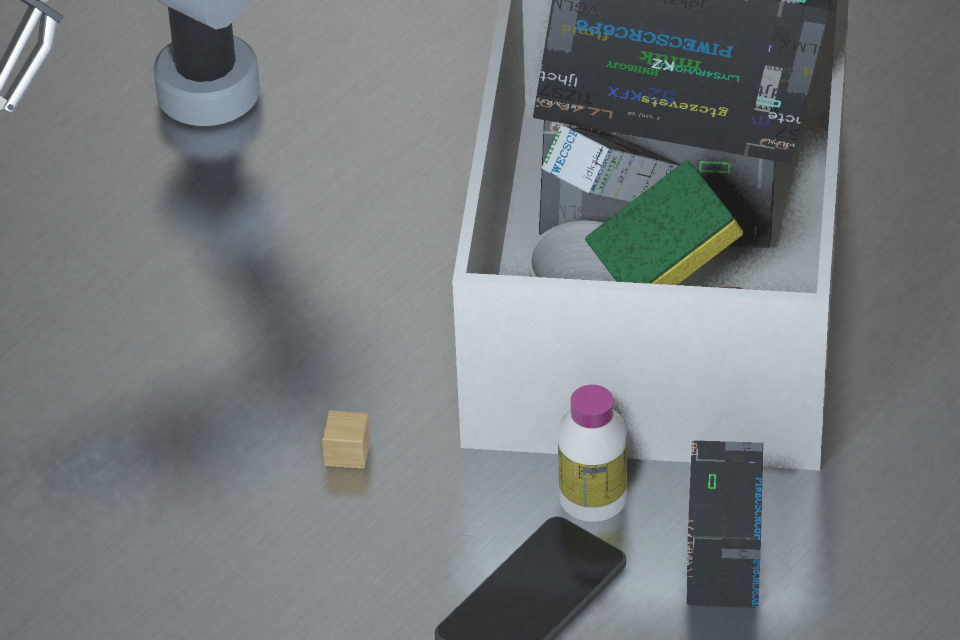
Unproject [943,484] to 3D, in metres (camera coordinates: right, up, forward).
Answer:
(0.331, -0.118, 2.643)

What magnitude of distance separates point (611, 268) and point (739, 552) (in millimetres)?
246

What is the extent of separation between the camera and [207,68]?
2.912 m

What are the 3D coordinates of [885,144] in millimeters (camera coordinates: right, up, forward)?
(318, 138, 2898)

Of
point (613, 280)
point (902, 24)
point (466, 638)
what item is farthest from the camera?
point (902, 24)

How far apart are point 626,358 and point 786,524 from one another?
16.6cm

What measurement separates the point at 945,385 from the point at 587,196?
12.09 inches

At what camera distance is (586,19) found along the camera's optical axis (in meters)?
2.631

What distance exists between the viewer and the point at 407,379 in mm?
2732

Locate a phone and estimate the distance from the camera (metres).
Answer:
(537, 587), 2.575 metres

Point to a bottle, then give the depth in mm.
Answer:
(592, 456), 2579 mm

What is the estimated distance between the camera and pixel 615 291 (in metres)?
2.551

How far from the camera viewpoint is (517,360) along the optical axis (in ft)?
8.564

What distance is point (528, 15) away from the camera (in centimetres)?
287.2

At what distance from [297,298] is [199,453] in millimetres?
171

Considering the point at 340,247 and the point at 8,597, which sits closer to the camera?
the point at 8,597

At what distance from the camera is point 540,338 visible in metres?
2.592

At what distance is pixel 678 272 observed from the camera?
2649 millimetres

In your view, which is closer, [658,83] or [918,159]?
[658,83]
